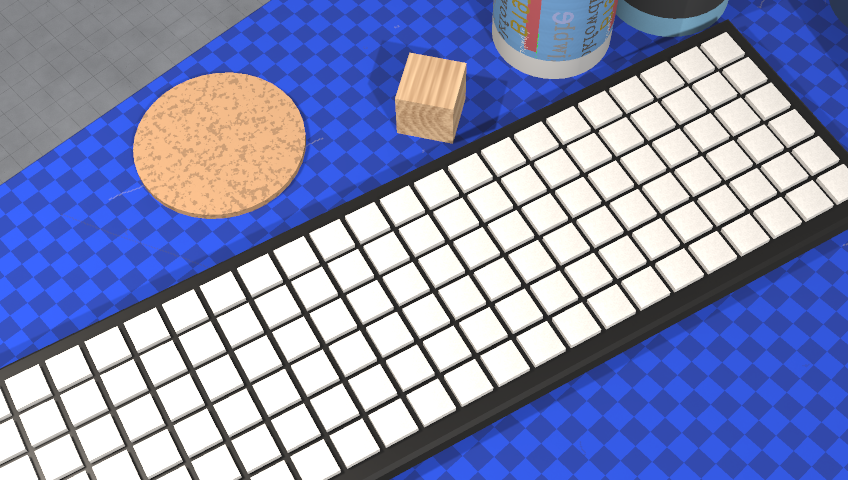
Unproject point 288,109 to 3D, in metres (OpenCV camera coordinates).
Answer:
(-0.070, -0.068, 0.622)

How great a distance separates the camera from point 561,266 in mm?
562

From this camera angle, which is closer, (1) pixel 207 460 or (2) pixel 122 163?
(1) pixel 207 460

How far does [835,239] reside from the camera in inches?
22.97

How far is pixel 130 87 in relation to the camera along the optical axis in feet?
4.803

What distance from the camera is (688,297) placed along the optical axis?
0.553m

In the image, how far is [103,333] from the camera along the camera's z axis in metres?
0.545

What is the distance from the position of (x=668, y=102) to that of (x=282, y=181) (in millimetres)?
198

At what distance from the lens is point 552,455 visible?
531mm

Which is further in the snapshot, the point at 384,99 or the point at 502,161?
the point at 384,99

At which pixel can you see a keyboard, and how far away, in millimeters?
[446,287], 554 millimeters

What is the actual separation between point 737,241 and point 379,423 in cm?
19.0

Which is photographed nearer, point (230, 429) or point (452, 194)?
point (230, 429)

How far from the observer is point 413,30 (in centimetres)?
65.2

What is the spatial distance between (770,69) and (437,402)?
0.827ft

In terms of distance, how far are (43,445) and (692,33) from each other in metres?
0.391

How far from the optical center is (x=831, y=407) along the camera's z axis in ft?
1.772

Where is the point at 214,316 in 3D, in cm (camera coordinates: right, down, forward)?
(-9.6, 3.5, 55.2)
